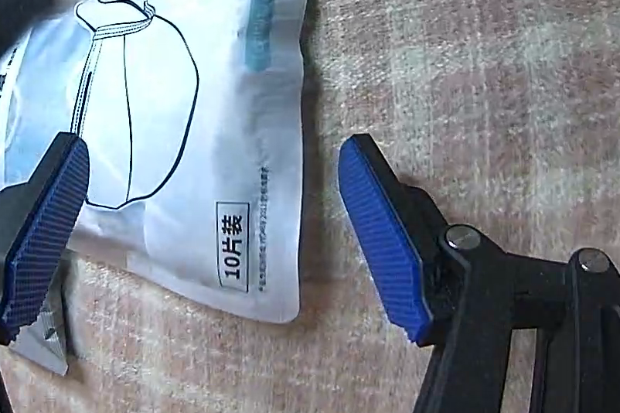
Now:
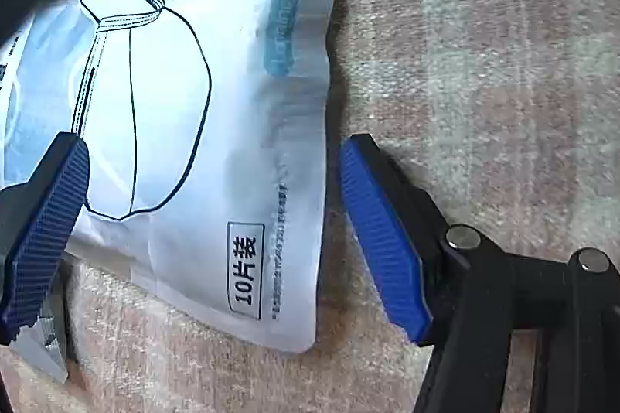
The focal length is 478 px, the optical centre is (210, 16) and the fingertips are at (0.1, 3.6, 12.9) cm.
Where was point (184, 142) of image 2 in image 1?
[175, 134]
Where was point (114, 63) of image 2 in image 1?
[110, 67]
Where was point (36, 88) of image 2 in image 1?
[36, 94]
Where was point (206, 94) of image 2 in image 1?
[193, 90]
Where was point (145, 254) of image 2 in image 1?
[140, 239]
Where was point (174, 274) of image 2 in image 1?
[167, 256]
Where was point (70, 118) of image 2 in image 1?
[69, 120]
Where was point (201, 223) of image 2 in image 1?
[192, 205]
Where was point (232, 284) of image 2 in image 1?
[221, 260]
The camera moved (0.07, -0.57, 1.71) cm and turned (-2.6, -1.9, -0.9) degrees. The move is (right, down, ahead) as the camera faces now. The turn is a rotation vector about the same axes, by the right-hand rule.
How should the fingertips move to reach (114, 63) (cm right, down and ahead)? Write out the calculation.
In image 1: (110, 67)
Lens distortion: small
With the camera's turn undone = (110, 67) rotated by (2.6, 1.9, 0.9) degrees = (126, 43)
Shift in y = 43 - 63 = -20 px
Pixels from centre = 43 - 16 = 27 px
Depth = (focal length * move down - pixels from centre * move ahead) / shift = (478 * (-0.57) - 27 * 1.71) / (-20) = (-272.46 - 46.17) / (-20) = -318.63 / (-20) = 15.9 cm
Right of the camera = (x - centre x) * depth / focal length = (114 - 210) * 15.9 / 478 = -3.2 cm
Down from the camera = (y - centre y) * depth / focal length = (63 - 16) * 15.9 / 478 = 1.6 cm
Offset = (right, down, depth) - fingertips = (-3.2, 1.6, 15.9) - (0.1, 3.6, 12.9) = (-3.3, -2.0, 3.0) cm
Would closing now pinch that exact spot? no
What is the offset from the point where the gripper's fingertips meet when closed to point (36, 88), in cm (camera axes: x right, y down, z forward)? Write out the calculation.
In image 1: (36, 94)
Lens distortion: small
With the camera's turn undone = (36, 94) rotated by (2.6, 1.9, 0.9) degrees = (54, 69)
Shift in y = 69 - 88 = -19 px
Pixels from centre = 69 - 16 = 53 px
Depth = (focal length * move down - pixels from centre * move ahead) / shift = (478 * (-0.57) - 53 * 1.71) / (-19) = (-272.46 - 90.63) / (-19) = -363.09 / (-19) = 19.1 cm
Right of the camera: about -7.3 cm
Down from the camera: about 3.0 cm
Offset = (right, down, depth) - fingertips = (-7.3, 3.0, 19.1) - (0.1, 3.6, 12.9) = (-7.4, -0.6, 6.2) cm
Would closing now pinch that exact spot? no
